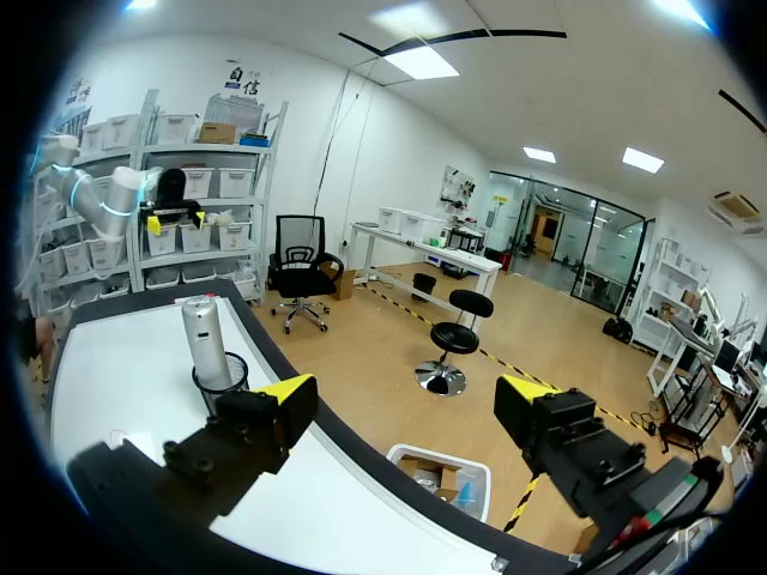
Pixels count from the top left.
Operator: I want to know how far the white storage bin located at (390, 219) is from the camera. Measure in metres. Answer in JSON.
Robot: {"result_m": 2.398}
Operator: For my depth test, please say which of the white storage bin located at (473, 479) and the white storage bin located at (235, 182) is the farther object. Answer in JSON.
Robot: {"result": "white storage bin located at (235, 182)"}
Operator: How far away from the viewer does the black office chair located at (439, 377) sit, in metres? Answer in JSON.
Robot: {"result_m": 1.702}
